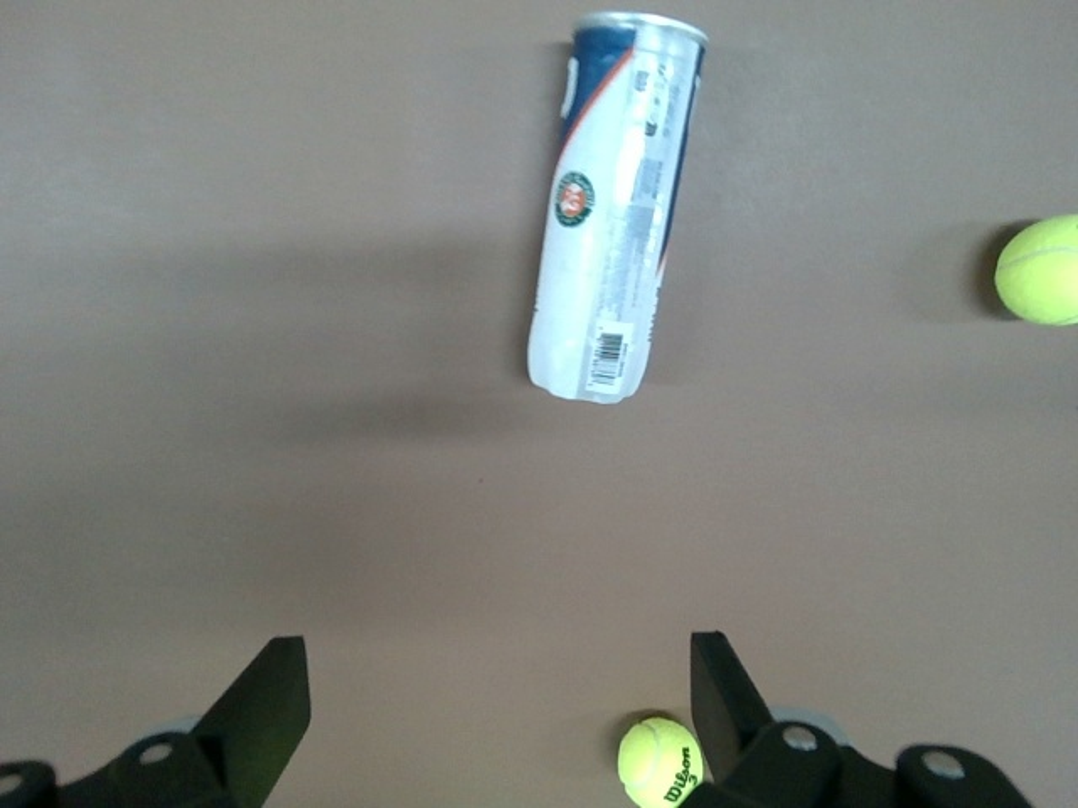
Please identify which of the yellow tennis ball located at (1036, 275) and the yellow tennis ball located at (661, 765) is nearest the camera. The yellow tennis ball located at (1036, 275)
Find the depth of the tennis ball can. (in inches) 13 inches
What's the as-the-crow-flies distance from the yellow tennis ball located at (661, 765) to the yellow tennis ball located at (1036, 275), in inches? 17 inches
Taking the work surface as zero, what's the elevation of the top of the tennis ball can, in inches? 3 inches
